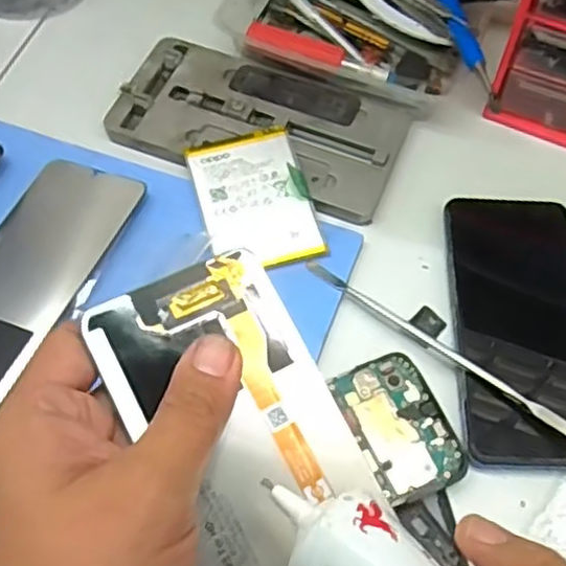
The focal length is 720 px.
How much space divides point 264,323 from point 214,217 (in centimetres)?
16.4

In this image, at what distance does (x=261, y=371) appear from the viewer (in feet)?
0.861

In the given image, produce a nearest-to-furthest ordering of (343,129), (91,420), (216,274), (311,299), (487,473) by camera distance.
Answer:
(91,420)
(216,274)
(487,473)
(311,299)
(343,129)

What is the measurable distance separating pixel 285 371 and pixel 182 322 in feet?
0.136

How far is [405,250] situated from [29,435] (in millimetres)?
264

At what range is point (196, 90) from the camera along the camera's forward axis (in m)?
0.468

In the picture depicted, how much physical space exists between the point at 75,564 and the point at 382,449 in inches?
7.47

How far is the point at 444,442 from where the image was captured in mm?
353

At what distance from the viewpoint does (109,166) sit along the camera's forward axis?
17.14 inches

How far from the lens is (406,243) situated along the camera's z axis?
429 millimetres

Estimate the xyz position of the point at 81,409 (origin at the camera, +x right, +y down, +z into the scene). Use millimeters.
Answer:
(-65, 41, 234)

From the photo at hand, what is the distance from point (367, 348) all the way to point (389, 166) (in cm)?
12.2

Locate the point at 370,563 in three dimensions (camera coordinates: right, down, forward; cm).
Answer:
(2.4, 7.5, 19.2)

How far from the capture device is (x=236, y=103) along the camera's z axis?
0.461 m

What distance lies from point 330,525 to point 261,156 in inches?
10.89

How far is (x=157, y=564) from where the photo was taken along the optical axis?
19.7 cm

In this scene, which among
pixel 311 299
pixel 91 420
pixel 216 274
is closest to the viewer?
pixel 91 420

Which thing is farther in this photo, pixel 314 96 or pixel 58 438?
pixel 314 96

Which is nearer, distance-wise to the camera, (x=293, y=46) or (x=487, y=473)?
(x=487, y=473)

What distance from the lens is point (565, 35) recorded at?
40.8cm

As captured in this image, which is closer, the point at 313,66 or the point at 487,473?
the point at 487,473

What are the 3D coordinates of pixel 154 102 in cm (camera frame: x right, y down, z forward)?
(-8.2, -11.6, 46.8)

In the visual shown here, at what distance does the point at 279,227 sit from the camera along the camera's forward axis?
0.416 metres
